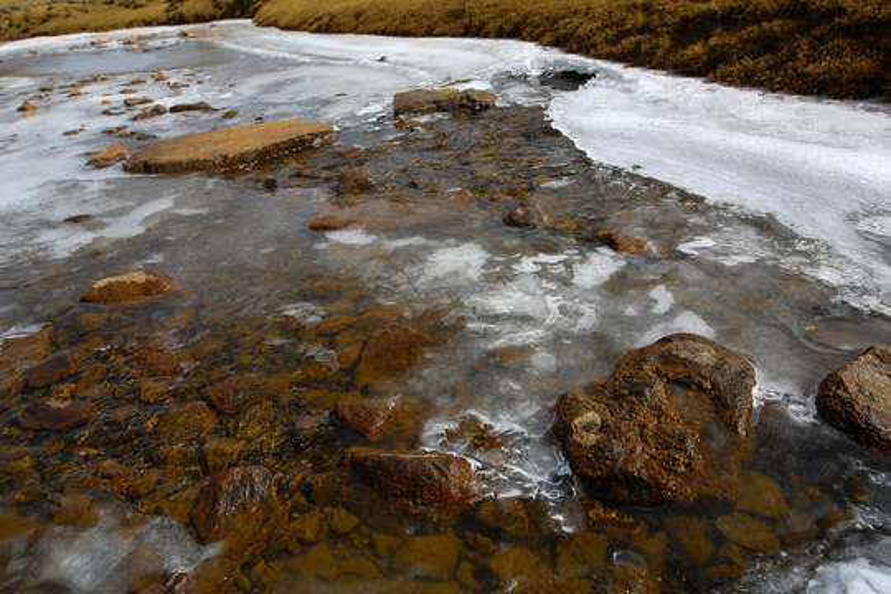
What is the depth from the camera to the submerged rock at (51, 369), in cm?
314.1
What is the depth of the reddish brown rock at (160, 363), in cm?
316.4
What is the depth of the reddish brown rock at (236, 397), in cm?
285.9
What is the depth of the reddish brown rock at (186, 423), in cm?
269.7
